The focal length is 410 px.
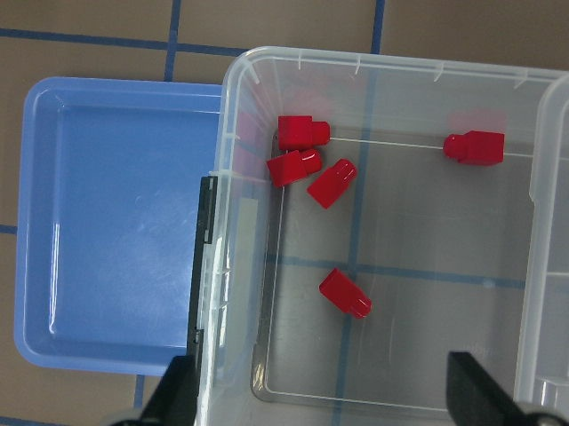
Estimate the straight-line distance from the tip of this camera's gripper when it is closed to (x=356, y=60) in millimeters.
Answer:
232

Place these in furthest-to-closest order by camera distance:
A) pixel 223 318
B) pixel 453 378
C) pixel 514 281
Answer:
pixel 514 281
pixel 223 318
pixel 453 378

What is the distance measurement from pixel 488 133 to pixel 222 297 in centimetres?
33.2

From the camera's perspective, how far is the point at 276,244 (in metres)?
0.487

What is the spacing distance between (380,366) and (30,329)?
1.357 ft

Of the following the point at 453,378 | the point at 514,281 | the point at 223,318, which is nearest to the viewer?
the point at 453,378

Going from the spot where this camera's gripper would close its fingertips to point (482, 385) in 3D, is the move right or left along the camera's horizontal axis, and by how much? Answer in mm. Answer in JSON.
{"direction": "right", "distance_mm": 44}

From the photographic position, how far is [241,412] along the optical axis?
1.468ft

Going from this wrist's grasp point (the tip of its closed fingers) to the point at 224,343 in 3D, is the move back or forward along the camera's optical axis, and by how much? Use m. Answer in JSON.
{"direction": "forward", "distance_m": 0.183}

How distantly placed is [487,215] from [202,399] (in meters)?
0.365

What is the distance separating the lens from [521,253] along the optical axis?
47.5 cm

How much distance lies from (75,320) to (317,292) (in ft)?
0.973

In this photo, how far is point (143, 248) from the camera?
49.5 cm

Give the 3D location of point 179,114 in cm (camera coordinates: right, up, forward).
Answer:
(-12.8, 12.0, 48.9)

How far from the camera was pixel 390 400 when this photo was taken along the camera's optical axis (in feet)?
1.592

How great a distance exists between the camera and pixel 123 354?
1.601 ft

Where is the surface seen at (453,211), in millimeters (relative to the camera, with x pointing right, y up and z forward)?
(193, 3, 477)

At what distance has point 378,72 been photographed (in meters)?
0.320

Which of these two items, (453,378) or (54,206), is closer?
(453,378)

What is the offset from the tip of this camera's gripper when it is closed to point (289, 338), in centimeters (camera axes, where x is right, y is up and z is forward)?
(-0.9, -9.0, 32.8)

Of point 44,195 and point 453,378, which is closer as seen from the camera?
point 453,378

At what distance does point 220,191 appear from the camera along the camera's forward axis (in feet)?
1.050

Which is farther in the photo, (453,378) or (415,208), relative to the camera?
(415,208)

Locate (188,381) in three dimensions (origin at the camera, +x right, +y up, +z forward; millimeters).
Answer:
(-32, -55, 136)

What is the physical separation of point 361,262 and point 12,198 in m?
0.429

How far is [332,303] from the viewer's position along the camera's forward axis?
0.486 meters

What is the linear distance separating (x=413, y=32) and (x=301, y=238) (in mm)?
273
